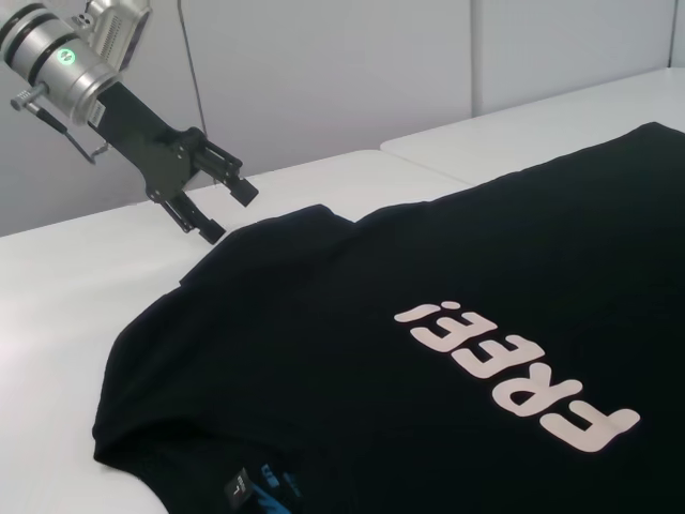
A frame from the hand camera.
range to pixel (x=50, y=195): 74 centimeters
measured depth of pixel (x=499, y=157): 78 centimeters
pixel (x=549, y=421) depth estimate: 35 centimeters
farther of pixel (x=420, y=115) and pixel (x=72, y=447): pixel (x=420, y=115)
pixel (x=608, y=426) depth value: 34 centimeters
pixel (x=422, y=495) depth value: 31 centimeters
